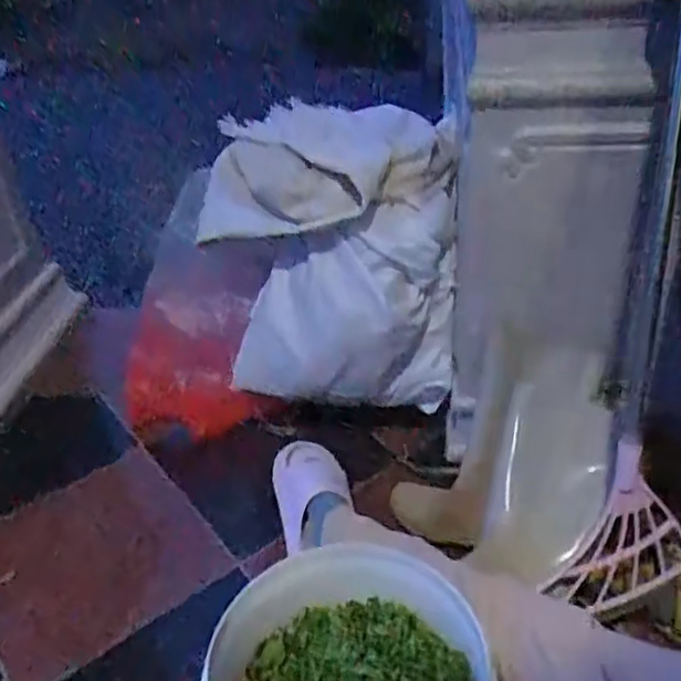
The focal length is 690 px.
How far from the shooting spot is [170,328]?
1060 millimetres

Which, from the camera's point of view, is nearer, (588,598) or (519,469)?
(588,598)

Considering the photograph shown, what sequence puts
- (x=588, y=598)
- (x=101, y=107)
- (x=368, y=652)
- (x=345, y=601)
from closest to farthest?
(x=368, y=652), (x=345, y=601), (x=588, y=598), (x=101, y=107)

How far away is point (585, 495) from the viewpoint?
36.57 inches

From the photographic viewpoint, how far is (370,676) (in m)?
0.59

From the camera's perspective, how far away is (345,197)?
35.58 inches

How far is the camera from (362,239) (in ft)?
2.88

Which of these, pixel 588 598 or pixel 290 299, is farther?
pixel 290 299

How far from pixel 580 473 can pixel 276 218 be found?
52.5cm

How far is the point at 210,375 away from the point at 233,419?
80 mm

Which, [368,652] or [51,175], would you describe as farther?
[51,175]

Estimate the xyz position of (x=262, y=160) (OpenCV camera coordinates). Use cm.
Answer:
(-10.8, -25.0, 96.4)

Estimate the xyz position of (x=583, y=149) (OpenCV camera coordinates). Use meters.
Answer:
(0.256, -0.201, 0.731)

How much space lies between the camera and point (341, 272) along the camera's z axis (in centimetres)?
90.9

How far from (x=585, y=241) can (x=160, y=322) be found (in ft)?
2.03

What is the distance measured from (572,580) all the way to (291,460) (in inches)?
15.56

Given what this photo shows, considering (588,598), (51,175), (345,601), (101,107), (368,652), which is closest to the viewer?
(368,652)

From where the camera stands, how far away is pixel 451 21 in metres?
0.70

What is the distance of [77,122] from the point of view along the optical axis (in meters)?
0.91

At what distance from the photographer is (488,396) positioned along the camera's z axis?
40.84 inches

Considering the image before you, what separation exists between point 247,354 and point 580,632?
2.040ft

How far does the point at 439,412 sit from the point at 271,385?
10.15 inches

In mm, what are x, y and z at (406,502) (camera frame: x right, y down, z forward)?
(94, 232, 994)
